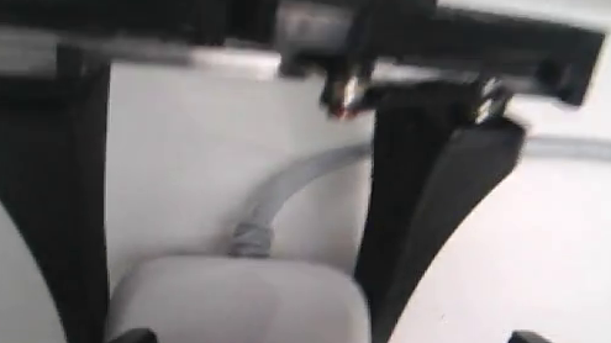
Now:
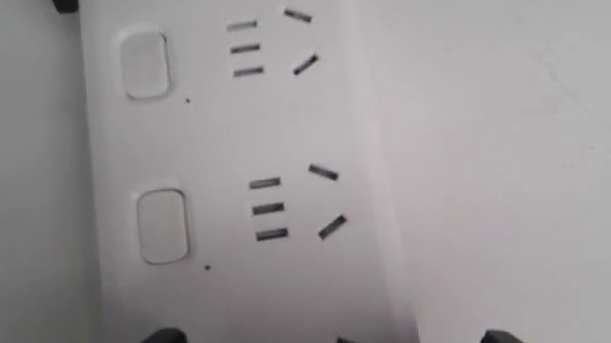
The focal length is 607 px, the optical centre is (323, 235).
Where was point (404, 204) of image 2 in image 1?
out of view
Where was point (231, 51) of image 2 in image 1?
out of view
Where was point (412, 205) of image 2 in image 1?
out of view
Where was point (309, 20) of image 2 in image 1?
out of view
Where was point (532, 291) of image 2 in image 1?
out of view
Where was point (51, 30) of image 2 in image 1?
[53, 338]
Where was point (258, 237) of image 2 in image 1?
out of view
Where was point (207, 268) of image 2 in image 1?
out of view
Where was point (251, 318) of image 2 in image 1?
out of view
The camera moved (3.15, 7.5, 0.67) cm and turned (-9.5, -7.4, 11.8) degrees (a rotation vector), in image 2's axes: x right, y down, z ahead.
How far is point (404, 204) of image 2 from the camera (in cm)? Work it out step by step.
In image 1: out of view, so can't triangulate
Depth ≈ 17.1 cm
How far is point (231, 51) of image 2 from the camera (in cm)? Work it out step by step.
In image 1: out of view, so can't triangulate
Depth ≈ 15.3 cm
